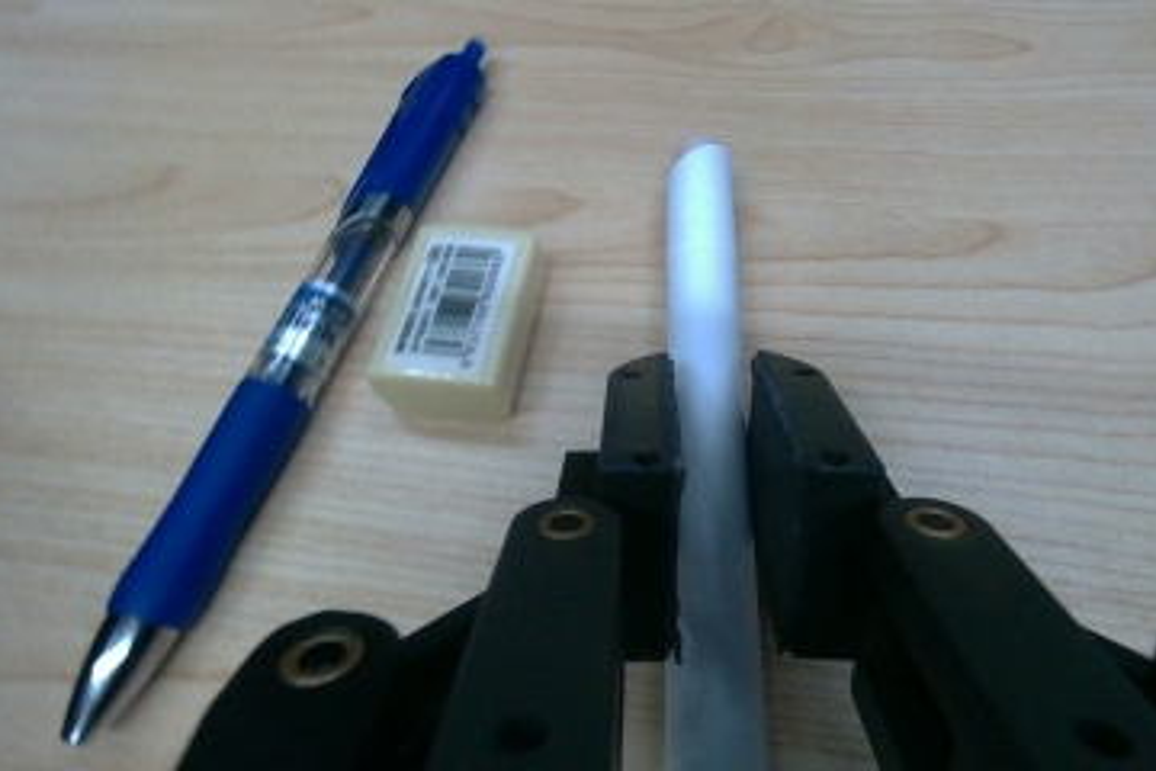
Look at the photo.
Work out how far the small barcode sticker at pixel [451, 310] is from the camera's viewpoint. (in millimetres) 116 mm
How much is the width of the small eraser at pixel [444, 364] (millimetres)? 24 mm
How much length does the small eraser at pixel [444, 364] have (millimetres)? 34 mm
